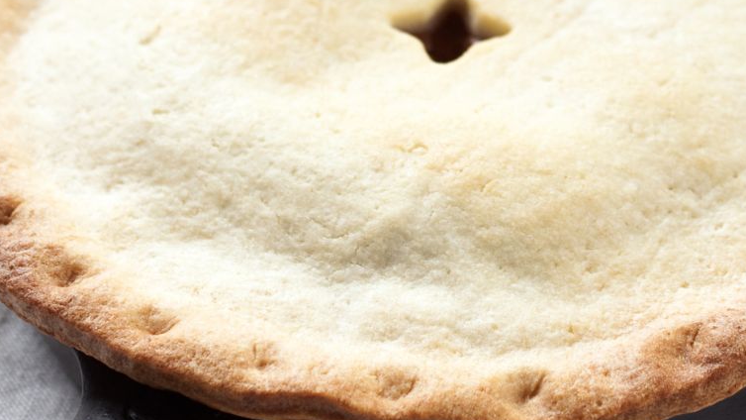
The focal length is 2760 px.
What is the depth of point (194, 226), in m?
0.486
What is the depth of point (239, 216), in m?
0.485
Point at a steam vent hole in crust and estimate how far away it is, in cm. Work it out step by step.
Location: (451, 28)
Endpoints: (398, 30), (507, 24)
Apparent span = sqrt((507 - 398)**2 + (30 - 24)**2) = 109 px
Real span ~ 2.1 cm
Depth = focal length * real span / apparent span = 2760 * 2.1 / 109 = 53.2 cm
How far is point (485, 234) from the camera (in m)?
0.480
